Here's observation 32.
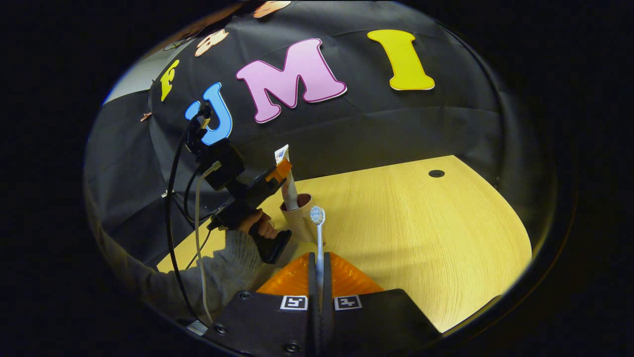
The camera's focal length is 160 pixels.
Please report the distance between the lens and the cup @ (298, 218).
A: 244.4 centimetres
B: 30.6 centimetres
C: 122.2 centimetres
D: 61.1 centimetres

B

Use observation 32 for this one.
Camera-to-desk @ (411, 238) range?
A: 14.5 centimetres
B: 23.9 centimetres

B

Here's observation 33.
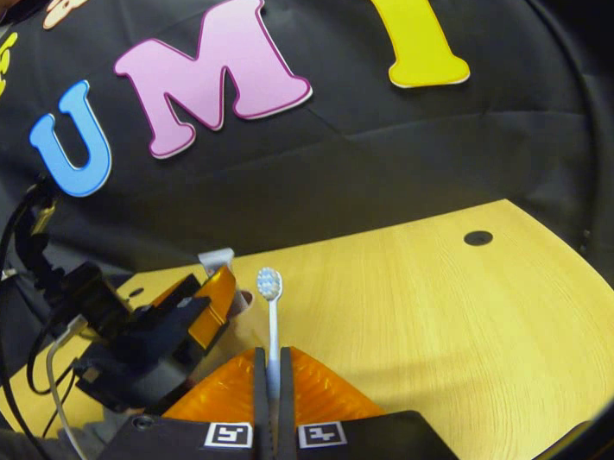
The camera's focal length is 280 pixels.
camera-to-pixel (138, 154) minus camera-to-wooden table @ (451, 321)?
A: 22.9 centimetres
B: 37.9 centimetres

A

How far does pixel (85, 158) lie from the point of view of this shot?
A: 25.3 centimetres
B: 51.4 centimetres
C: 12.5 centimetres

B

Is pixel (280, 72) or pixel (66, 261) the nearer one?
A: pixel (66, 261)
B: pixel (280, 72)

B

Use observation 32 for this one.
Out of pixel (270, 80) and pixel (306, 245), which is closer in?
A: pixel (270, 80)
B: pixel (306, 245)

B

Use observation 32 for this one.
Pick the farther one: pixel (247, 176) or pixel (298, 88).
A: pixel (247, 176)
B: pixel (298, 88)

A

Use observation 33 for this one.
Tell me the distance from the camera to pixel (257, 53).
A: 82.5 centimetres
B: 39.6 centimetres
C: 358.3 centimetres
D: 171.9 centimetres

B

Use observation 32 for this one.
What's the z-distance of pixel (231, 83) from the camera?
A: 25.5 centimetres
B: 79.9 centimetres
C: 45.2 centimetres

C

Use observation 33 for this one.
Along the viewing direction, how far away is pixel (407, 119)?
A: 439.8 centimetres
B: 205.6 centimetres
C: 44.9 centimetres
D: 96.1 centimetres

C

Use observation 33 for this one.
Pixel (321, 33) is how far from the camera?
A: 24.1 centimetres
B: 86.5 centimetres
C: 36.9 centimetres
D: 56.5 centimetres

C

